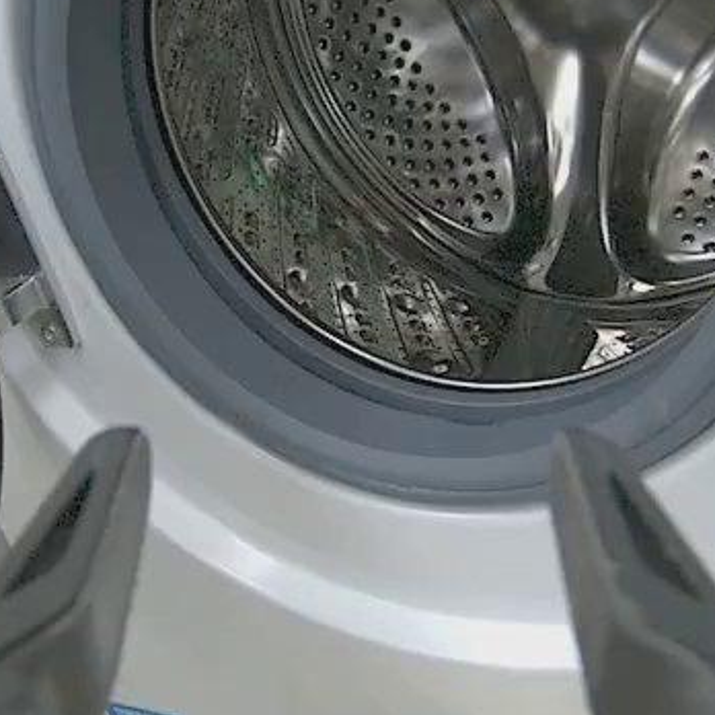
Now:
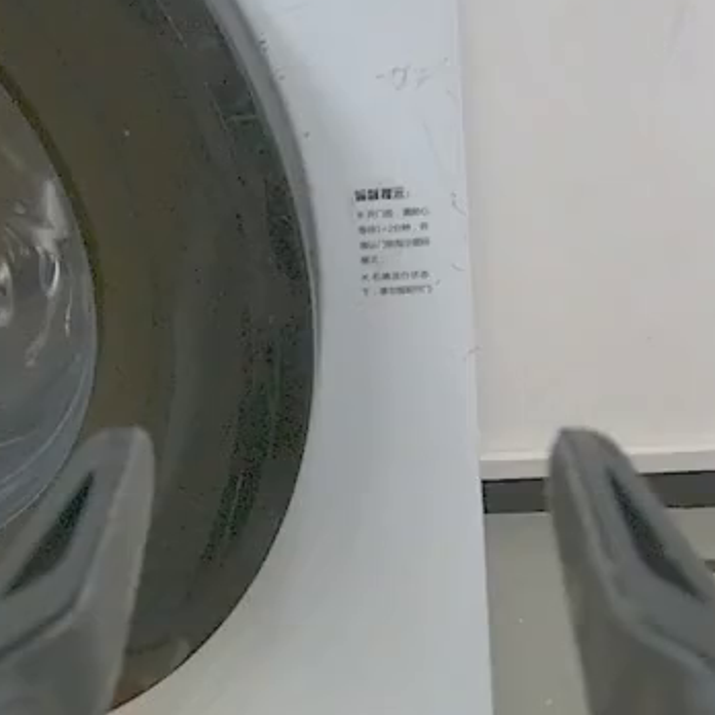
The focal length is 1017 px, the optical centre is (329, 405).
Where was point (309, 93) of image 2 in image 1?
out of view
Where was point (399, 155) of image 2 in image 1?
out of view
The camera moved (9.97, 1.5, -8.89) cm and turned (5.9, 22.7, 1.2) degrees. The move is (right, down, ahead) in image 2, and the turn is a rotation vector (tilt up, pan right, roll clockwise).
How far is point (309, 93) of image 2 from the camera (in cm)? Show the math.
Same point in image 1: out of view, so can't triangulate
Depth by eye ≈ 39.6 cm
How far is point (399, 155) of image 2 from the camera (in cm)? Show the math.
Same point in image 1: out of view, so can't triangulate
Depth by eye ≈ 40.2 cm
